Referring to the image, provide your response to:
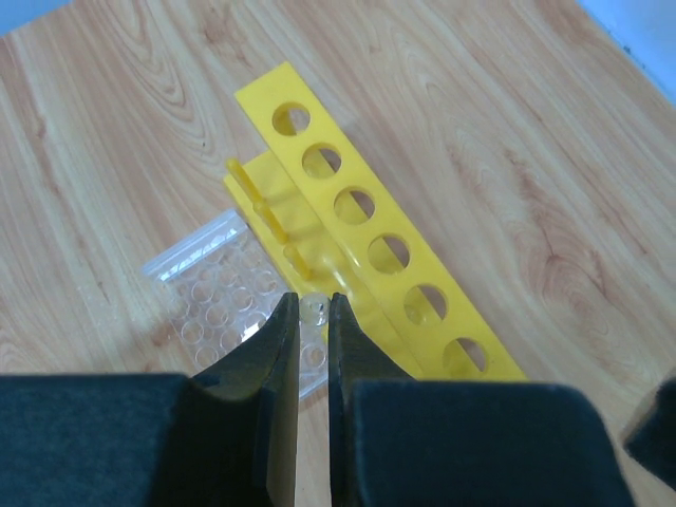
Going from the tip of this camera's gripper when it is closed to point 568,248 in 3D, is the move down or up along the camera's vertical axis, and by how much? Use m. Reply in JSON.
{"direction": "up", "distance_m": 0.021}

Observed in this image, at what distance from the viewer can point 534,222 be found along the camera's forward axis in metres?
0.304

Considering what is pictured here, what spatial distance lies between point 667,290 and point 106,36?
499 millimetres

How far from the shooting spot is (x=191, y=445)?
35 mm

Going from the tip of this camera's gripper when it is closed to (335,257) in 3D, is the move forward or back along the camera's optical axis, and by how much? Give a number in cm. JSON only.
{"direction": "forward", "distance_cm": 14.2}

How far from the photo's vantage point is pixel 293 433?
0.083m

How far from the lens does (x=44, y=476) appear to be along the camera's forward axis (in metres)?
0.029

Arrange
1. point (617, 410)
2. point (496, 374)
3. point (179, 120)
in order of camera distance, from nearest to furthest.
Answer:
point (496, 374), point (617, 410), point (179, 120)

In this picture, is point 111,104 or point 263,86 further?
point 111,104

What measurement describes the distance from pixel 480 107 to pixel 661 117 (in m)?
0.139

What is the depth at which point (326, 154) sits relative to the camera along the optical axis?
0.327 m

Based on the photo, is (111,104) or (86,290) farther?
(111,104)

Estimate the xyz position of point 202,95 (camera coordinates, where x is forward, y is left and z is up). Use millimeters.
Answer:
(346, 112, 131)

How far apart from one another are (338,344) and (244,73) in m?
0.316

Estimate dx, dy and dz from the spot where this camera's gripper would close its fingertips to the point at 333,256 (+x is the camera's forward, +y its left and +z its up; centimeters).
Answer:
(14.2, -0.5, 1.6)

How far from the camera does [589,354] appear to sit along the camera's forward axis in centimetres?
28.0

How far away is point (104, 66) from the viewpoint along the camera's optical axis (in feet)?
1.177

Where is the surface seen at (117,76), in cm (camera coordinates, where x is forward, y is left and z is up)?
(35.5, 19.0, 15.2)

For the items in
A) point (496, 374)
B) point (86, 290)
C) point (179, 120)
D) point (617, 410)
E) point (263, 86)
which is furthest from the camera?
point (179, 120)

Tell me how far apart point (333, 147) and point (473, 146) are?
14.4 cm

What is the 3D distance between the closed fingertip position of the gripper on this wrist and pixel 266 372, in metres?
0.070

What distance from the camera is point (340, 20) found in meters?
0.356

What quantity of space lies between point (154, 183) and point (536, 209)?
0.297 metres

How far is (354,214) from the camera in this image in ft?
0.978

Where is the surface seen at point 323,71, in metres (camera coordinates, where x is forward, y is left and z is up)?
(0.344, 0.009, 0.151)

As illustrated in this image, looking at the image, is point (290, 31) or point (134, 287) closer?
point (134, 287)

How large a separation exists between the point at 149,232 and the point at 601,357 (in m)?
0.341
